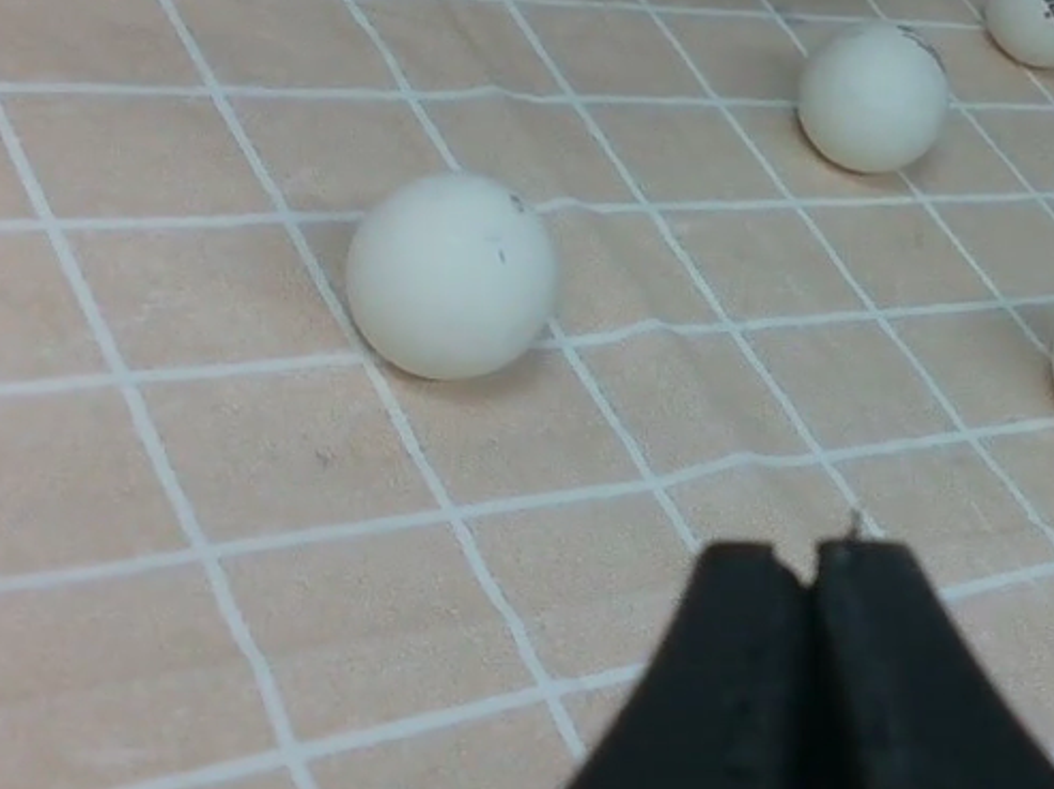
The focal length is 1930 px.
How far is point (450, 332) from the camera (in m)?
0.350
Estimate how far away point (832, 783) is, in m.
0.092
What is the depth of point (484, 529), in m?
0.343
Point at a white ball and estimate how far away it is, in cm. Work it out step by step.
Location: (445, 251)
Opposite edges: (377, 351), (525, 203)
Apparent size = sqrt((525 - 377)^2 + (351 - 203)^2) = 209 px
Actual size: about 3.8 cm
Distance = focal length * actual size / apparent size = 1930 * 3.8 / 209 = 35.1 cm
